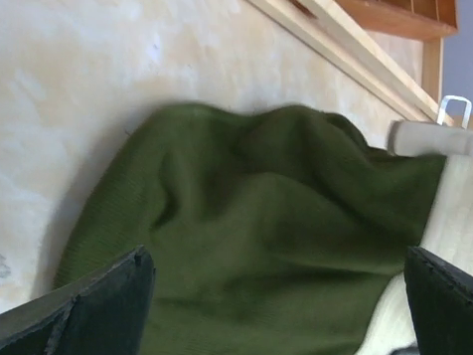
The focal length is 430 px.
Straight-line range from the fingertips to the underwear at 267,263: twelve centimetres.
